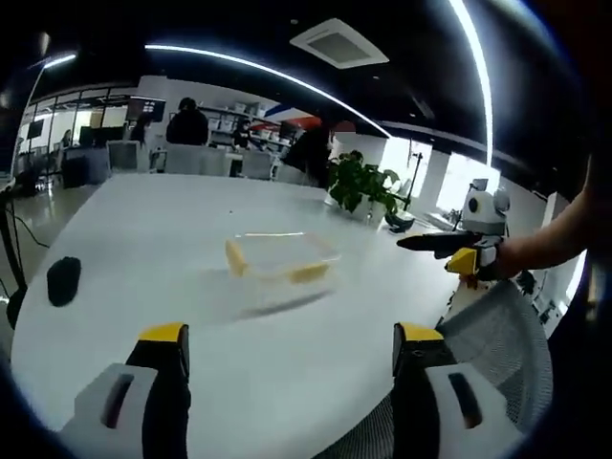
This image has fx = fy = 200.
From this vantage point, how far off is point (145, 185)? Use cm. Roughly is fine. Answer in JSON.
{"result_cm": 65}

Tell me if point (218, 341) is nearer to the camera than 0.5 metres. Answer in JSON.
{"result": true}

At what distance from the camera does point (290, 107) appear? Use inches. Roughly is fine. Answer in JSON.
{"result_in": 198}

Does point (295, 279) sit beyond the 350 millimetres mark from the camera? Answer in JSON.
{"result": false}

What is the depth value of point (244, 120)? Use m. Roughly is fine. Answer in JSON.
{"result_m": 4.58}

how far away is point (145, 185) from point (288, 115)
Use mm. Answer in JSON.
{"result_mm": 5468}

